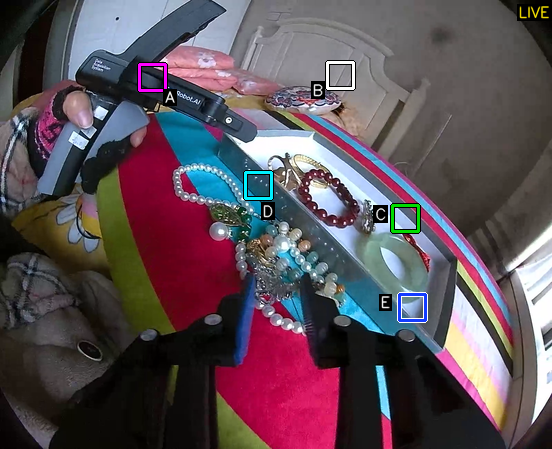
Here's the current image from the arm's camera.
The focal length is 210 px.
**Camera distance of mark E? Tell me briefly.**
6.6 inches, roughly.

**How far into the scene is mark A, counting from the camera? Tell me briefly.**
Looks like 3.8 inches.

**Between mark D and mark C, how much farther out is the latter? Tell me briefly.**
The gap is 2.5 inches.

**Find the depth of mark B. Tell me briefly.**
The depth is 41.0 inches.

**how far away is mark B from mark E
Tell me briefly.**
Estimated: 54.3 inches.

